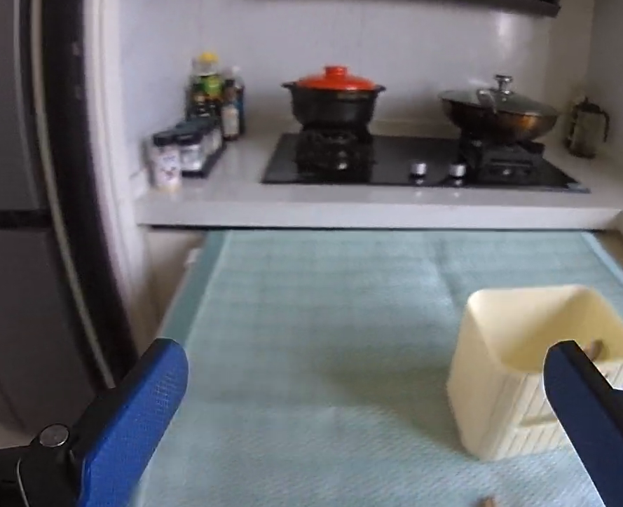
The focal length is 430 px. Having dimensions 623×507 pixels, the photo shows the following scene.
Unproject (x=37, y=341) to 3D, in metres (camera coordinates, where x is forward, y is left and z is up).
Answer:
(0.914, 0.691, -0.228)

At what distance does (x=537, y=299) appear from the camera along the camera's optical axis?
41.6 centimetres

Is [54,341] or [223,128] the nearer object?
[54,341]

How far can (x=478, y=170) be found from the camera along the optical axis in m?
0.969

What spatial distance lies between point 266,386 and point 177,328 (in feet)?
0.537

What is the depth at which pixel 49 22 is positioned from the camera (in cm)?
57.6

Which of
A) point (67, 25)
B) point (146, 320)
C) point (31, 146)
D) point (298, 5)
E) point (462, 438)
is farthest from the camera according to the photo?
point (298, 5)

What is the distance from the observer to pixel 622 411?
0.069 metres

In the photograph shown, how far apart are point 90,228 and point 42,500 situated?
80.4 cm

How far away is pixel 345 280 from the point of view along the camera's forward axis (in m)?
0.675

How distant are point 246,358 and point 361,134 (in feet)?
2.239

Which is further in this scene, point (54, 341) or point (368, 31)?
point (368, 31)

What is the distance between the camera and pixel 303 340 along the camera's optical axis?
1.800ft

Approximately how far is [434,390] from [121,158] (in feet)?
2.139

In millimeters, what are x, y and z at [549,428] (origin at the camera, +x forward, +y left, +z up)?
(344, -220, -172)

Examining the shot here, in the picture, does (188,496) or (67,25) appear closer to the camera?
(188,496)

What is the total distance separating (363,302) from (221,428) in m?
0.288

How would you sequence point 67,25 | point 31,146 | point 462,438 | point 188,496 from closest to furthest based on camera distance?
point 188,496 < point 462,438 < point 67,25 < point 31,146

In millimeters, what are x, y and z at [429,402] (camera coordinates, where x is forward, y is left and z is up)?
(449, -126, -167)

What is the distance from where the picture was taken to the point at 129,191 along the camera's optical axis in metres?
0.781

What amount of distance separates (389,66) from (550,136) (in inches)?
23.57

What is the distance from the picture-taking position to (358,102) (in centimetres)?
95.0

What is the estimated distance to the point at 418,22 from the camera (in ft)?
3.713
